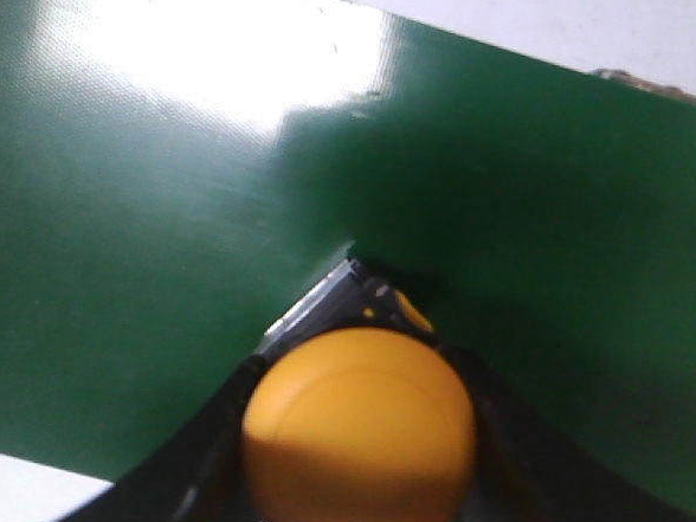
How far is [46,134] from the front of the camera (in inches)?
6.13

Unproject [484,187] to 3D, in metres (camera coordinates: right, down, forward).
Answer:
(0.037, -0.020, 0.157)

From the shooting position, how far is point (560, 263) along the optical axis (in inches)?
6.32

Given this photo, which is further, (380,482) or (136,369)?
(136,369)

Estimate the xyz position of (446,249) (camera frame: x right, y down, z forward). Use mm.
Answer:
(27, -3, 160)

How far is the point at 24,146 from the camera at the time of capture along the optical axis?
156 millimetres

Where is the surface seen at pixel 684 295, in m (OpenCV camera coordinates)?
(0.093, 0.009, 0.162)

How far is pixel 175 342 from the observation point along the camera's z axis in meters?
0.165

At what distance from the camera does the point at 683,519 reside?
0.063 meters

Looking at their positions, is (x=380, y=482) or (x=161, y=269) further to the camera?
(x=161, y=269)

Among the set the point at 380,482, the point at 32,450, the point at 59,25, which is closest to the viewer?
the point at 380,482

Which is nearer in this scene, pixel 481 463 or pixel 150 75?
pixel 481 463

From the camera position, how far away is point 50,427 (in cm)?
17.0

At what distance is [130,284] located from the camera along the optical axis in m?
0.162

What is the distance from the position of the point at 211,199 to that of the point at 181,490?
0.099m

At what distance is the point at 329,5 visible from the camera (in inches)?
5.88

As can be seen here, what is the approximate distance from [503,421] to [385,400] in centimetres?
1.7

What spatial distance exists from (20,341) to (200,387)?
0.051 meters

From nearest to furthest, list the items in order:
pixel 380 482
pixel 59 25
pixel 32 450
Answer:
pixel 380 482 < pixel 59 25 < pixel 32 450

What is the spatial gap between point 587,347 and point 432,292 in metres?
0.046

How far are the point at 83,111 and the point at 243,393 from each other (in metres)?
0.099

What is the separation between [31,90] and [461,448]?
0.458ft

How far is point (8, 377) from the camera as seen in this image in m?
0.167
